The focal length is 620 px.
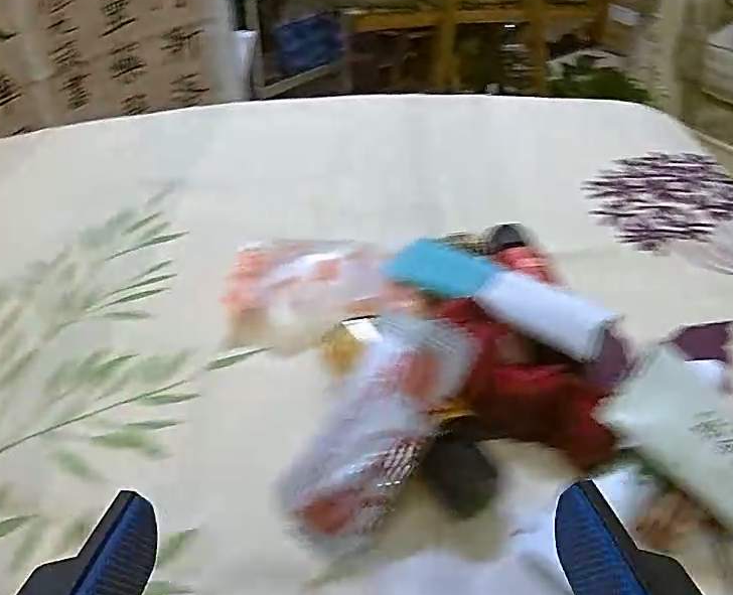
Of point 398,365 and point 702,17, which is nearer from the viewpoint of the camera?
point 398,365

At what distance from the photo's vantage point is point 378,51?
1.426 metres

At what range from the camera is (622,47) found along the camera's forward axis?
232.3 centimetres

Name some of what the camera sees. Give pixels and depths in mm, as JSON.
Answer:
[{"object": "pale green packet", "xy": [719, 469], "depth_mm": 147}]

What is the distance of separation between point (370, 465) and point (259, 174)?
0.212 m

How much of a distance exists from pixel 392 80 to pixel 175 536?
4.489ft

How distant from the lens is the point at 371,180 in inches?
12.54

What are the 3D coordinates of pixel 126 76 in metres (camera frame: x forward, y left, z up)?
(0.915, 0.390, 0.369)

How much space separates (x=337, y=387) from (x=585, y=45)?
8.845ft

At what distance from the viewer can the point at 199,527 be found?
0.551ft

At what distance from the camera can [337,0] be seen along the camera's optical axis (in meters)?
1.143

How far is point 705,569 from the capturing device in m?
0.147

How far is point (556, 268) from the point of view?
25.6cm

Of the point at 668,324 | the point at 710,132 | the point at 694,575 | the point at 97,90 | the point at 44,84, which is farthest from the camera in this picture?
the point at 710,132

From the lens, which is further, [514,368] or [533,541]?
[514,368]

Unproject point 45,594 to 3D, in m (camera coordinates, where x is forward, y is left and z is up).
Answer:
(0.077, 0.049, -0.045)

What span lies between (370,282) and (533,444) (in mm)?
86

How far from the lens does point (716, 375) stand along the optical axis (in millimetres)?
183
